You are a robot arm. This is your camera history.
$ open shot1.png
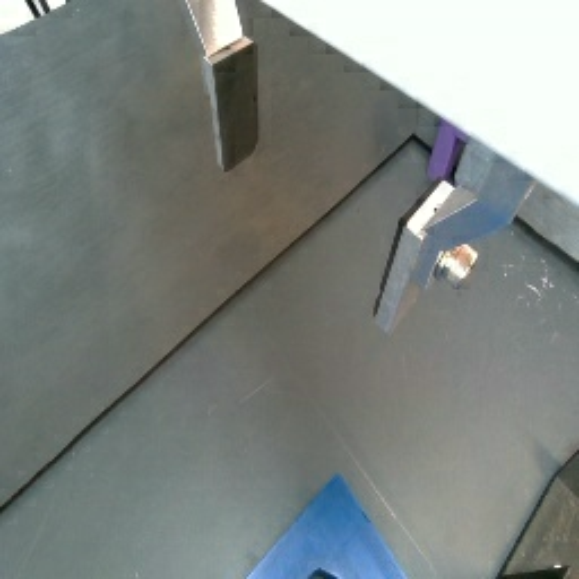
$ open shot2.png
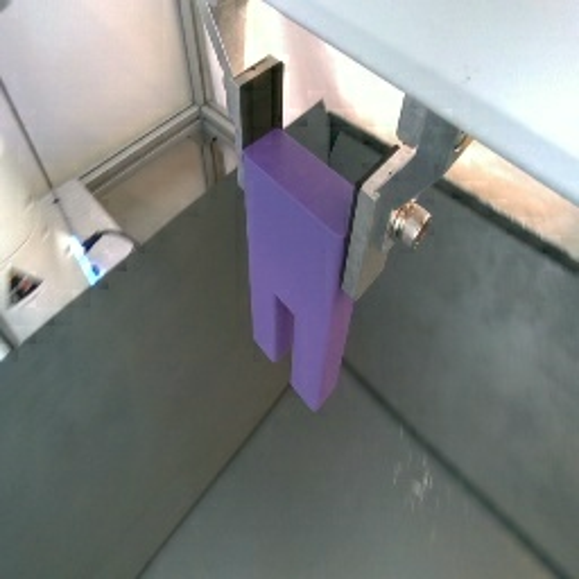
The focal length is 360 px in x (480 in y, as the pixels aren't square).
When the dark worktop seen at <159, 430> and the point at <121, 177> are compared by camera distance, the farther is the point at <121, 177>.
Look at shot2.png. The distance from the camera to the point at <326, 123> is 49 centimeters.
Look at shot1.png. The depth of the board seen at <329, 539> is 20 centimeters.
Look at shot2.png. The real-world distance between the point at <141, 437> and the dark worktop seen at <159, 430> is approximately 2 centimeters.
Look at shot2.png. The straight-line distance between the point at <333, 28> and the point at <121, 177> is 76 centimeters.
